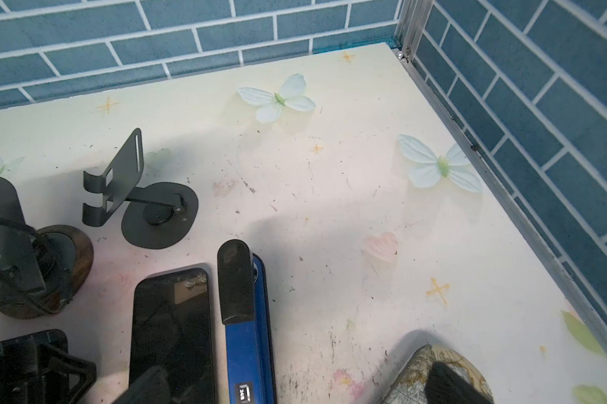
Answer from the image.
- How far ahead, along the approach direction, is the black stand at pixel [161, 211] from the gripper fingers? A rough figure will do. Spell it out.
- Twenty-two centimetres
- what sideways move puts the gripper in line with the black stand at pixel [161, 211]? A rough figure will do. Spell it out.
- Left fifteen centimetres
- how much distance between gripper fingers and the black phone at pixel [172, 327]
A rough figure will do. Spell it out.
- Nineteen centimetres
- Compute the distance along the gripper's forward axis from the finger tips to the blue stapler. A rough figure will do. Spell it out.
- Ten centimetres
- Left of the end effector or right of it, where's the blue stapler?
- Left
